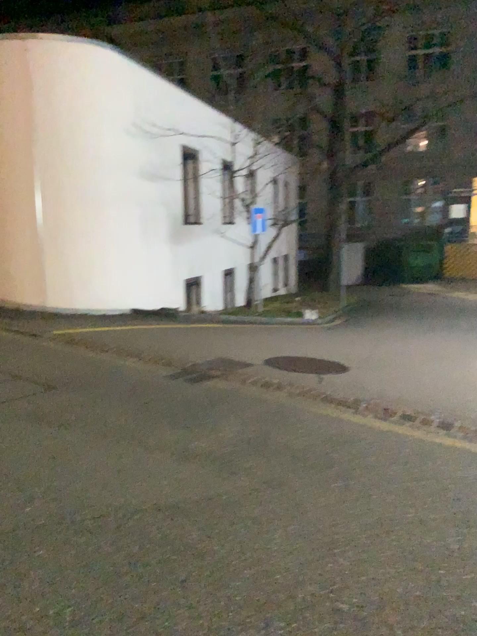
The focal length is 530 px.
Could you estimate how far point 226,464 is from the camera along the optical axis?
3.47 metres

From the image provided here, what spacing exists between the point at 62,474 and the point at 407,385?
3.19 metres

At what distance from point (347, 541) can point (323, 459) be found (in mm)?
977

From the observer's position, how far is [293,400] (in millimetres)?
4816

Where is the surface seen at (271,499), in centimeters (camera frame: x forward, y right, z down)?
(303, 19, 108)

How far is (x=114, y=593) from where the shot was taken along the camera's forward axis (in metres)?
2.21

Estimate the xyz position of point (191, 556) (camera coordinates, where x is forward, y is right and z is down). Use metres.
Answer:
(2.47, -0.22, 1.15)

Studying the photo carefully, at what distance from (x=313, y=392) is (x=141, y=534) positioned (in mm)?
2661

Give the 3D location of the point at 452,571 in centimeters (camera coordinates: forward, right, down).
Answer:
(245, 99, 120)

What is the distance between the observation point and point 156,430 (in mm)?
4008

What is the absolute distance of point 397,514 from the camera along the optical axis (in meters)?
2.90

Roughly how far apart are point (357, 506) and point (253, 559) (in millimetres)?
786

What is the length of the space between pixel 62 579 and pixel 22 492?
2.87ft

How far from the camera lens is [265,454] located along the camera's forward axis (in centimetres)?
365

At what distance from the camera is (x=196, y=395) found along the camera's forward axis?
4875 millimetres

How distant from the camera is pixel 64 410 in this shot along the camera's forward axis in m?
4.34

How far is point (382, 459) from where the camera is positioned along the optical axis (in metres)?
3.61
